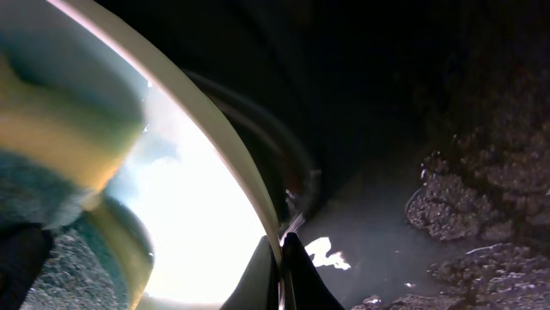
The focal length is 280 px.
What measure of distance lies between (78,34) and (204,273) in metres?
0.104

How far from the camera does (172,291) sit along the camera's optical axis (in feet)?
0.461

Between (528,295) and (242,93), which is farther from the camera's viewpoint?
(528,295)

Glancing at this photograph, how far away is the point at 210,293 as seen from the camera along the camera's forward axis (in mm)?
135

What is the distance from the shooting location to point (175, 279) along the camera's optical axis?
13.5 centimetres

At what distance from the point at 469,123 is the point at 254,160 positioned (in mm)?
58

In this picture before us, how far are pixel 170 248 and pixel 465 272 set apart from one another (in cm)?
11.6

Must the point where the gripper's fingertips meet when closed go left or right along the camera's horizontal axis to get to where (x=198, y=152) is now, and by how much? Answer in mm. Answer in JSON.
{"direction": "left", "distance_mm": 24}

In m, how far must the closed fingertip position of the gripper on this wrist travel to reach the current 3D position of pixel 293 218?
0.015

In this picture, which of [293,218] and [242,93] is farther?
[293,218]

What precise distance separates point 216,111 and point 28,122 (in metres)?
0.061

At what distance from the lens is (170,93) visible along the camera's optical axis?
0.245 ft

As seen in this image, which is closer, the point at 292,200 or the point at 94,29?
the point at 94,29

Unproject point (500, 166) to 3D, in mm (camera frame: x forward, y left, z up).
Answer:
(72, -59, -3)

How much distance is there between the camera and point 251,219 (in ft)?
0.330

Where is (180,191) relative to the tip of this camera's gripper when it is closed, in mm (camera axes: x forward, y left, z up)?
(6, 33, 21)

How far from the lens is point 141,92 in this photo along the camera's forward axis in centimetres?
8.0

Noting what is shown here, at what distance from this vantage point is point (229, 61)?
0.236 ft

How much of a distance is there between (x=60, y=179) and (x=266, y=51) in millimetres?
83

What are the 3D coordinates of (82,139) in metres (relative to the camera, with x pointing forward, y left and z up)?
(0.091, 0.062, 0.005)

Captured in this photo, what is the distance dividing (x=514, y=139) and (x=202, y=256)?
0.115 m

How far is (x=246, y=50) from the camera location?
0.227 ft

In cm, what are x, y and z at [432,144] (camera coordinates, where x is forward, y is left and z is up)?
(7.3, -4.2, 0.3)

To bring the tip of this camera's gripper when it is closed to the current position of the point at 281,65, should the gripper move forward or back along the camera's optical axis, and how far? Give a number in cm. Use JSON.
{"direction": "back", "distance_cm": 2.5}

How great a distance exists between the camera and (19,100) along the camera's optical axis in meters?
0.084
